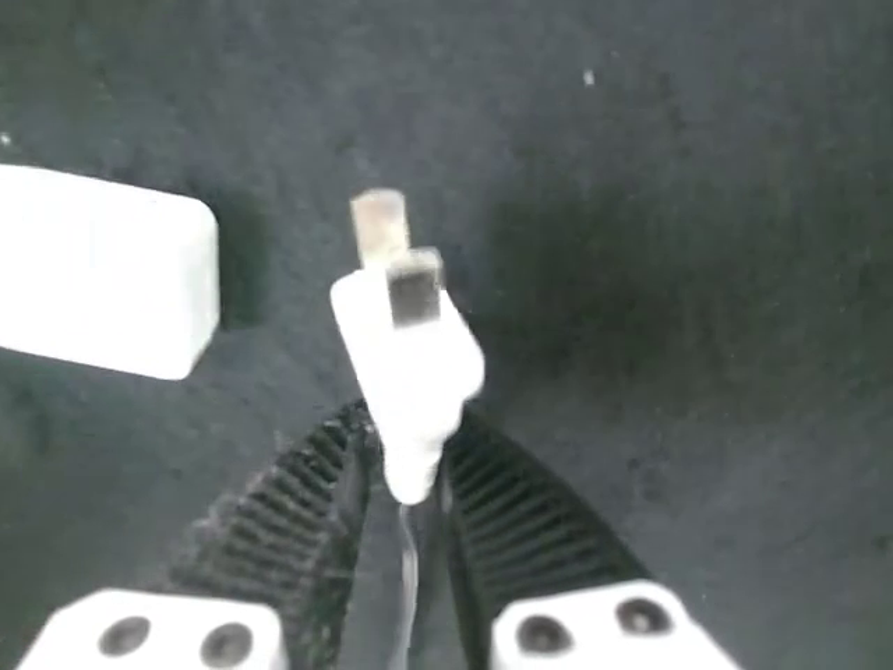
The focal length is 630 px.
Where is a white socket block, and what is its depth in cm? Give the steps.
Location: (109, 285)
Endpoints: (87, 363), (120, 185)
Apparent size = sqrt((120 - 87)^2 + (363 - 185)^2) = 181 px
True size: about 3.4 cm
Depth = focal length * true size / apparent size = 630 * 3.4 / 181 = 11.8 cm
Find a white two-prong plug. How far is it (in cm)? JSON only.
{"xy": [420, 376], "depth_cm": 10.8}
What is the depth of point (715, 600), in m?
0.177
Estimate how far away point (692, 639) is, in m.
0.073
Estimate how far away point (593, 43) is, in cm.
10.1
